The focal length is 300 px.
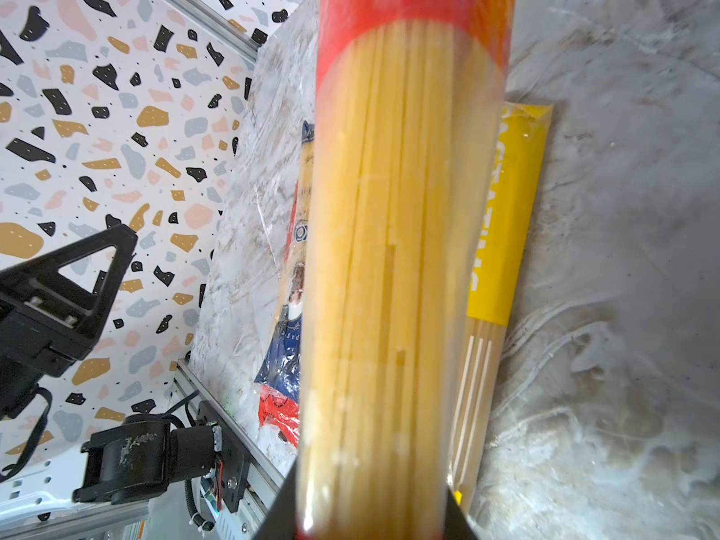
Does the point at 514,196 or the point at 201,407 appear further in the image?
the point at 201,407

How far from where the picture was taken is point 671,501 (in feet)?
0.449

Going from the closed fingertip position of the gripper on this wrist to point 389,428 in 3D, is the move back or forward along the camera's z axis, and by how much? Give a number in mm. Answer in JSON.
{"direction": "back", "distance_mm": 38}

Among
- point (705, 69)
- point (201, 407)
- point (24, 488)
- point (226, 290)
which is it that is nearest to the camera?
point (705, 69)

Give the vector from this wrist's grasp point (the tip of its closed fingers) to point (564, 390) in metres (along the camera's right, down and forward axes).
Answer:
(0.118, 0.015, 0.079)

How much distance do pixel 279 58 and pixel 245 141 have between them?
0.567 feet

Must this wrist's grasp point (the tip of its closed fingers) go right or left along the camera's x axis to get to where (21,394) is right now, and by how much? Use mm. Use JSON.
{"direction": "left", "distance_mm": 245}

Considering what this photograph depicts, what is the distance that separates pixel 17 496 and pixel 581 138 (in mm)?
625

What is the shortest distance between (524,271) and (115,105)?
79.4 centimetres

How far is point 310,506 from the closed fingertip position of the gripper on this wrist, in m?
0.040

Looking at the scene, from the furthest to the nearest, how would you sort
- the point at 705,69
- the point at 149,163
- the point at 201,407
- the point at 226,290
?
1. the point at 149,163
2. the point at 226,290
3. the point at 201,407
4. the point at 705,69

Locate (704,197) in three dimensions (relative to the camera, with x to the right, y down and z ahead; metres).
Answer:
(0.170, -0.033, 0.147)

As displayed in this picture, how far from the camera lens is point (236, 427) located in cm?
44.8

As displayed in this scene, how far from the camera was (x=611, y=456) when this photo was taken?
154 millimetres

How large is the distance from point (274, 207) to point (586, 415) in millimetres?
458

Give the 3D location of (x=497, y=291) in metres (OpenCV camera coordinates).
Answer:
(0.087, 0.013, 0.190)

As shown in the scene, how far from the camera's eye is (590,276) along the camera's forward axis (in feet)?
0.574

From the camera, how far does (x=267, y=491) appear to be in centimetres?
36.3

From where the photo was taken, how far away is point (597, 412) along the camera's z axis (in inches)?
6.34

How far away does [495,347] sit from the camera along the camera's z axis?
0.188 meters

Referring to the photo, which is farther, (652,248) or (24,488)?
(24,488)

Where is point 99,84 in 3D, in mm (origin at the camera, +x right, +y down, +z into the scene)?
(-510, -342, 597)

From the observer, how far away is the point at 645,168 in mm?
165

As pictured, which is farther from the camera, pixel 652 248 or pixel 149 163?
pixel 149 163

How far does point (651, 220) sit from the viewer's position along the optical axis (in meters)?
0.159

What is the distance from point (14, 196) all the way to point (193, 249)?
0.957ft

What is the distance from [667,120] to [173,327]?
0.830 metres
